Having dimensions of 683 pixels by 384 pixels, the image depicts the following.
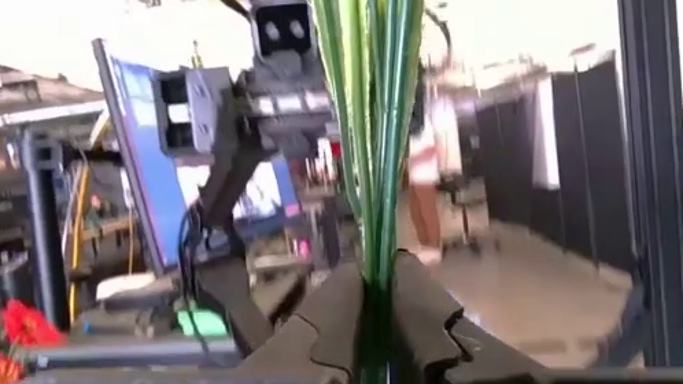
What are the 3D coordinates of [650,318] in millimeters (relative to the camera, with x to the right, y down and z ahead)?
(289, 119, 420)

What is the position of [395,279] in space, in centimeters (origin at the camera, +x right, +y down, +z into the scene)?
(1.1, 1.8, 9.1)

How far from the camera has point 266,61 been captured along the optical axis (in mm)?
321

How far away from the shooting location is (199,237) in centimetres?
57.2

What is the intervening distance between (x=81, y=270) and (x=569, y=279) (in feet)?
11.754

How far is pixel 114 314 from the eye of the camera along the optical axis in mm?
872

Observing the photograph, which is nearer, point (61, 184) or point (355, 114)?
point (355, 114)

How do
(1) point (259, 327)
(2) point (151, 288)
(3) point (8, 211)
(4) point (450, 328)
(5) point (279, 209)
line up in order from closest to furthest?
1. (4) point (450, 328)
2. (1) point (259, 327)
3. (2) point (151, 288)
4. (5) point (279, 209)
5. (3) point (8, 211)

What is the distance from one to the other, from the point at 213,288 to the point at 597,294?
335.2cm

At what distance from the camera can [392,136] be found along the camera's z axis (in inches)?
3.68

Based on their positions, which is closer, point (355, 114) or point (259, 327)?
point (355, 114)

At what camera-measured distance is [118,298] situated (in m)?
0.952

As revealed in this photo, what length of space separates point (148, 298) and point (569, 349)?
7.762 ft

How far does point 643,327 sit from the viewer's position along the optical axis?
0.422 metres

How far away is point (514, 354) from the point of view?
6.2 centimetres

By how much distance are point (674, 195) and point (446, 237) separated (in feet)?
14.989

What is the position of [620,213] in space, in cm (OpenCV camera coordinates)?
(209.9, 16.1, 340.0)

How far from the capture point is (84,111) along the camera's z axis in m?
4.113

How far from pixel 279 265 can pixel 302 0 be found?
92.7cm

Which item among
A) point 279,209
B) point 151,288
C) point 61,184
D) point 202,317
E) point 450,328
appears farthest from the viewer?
point 279,209

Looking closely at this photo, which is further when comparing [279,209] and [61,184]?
[279,209]

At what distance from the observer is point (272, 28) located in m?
0.323

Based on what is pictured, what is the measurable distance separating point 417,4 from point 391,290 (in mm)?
56
